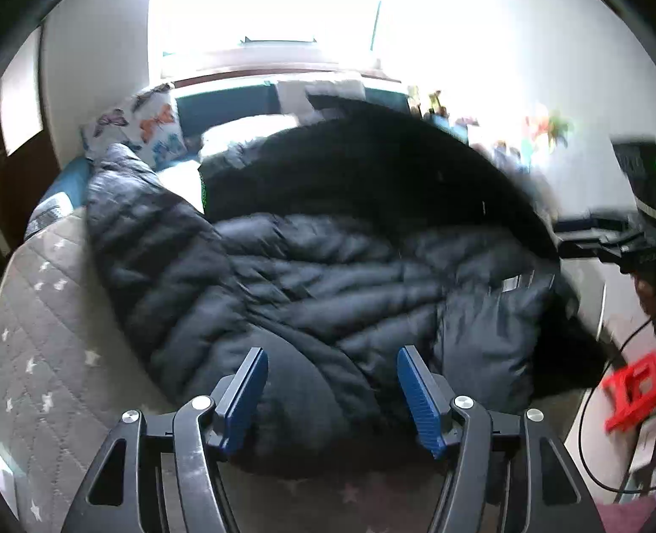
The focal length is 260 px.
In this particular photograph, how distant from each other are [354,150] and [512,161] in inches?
59.53

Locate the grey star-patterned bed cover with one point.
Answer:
(48,361)

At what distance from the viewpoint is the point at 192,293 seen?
0.17 meters

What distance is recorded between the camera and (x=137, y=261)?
0.17 m

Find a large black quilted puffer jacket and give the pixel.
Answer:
[332,293]

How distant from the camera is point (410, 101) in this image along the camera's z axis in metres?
1.85

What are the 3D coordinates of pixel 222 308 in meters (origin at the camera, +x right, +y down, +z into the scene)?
(-0.072, 0.028, 0.166)

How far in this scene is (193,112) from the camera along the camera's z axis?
1.18m

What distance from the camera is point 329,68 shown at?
5.757 ft

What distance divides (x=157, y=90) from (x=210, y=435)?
1.59 meters

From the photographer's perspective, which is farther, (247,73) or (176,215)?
(247,73)

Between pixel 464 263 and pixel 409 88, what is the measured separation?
2.35 m

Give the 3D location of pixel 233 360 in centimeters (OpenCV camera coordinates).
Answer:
(-5.6, 5.4, 14.1)

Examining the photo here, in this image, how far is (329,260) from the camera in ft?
0.73

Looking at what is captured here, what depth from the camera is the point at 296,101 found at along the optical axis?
4.671ft

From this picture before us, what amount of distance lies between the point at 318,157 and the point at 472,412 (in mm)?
306

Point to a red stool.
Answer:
[637, 391]

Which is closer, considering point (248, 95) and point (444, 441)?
point (444, 441)

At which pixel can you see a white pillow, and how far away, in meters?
(247, 132), 1.172 meters

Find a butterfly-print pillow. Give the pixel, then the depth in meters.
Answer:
(141, 127), 0.970 meters

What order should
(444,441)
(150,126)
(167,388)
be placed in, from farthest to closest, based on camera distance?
(150,126) → (167,388) → (444,441)

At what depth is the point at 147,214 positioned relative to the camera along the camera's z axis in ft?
0.62
